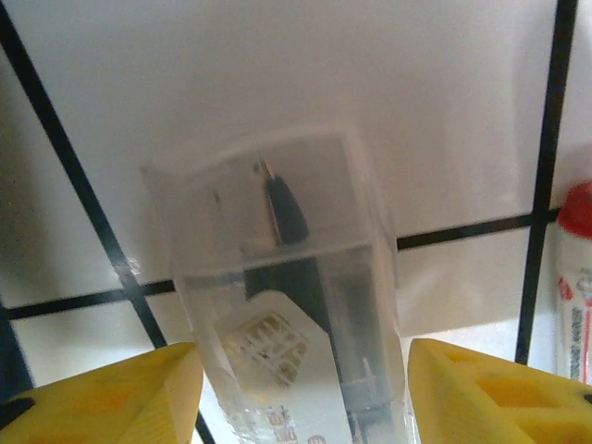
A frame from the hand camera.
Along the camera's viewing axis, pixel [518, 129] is 76 mm out.
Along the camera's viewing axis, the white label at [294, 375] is 85 mm out.
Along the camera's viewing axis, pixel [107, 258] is 87 mm out.
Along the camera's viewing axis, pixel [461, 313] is 99 mm out.
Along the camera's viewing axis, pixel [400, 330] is 100 mm out.
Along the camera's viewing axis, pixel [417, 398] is 87 mm out.
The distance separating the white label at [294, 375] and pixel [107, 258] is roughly 52 mm.
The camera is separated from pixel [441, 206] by 84 mm.
